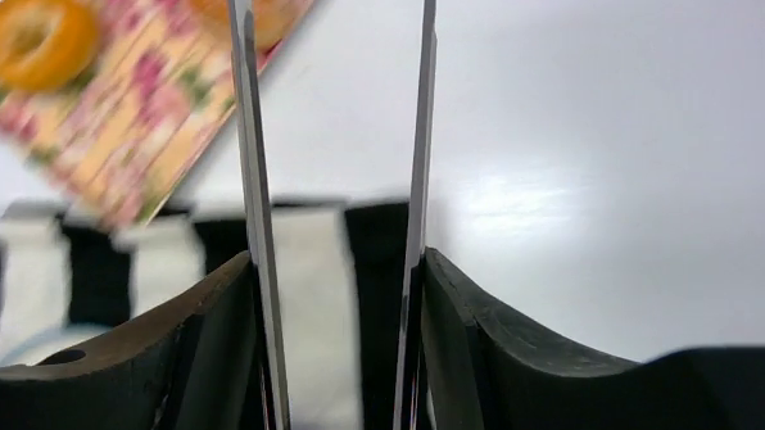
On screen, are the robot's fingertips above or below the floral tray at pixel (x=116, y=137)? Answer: below
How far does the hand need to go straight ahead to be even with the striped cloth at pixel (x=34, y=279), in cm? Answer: 13.0
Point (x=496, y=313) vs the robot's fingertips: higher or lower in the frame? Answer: lower
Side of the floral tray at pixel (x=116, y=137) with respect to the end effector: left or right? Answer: left
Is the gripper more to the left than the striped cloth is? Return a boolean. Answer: false
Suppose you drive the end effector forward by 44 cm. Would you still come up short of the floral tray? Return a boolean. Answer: false
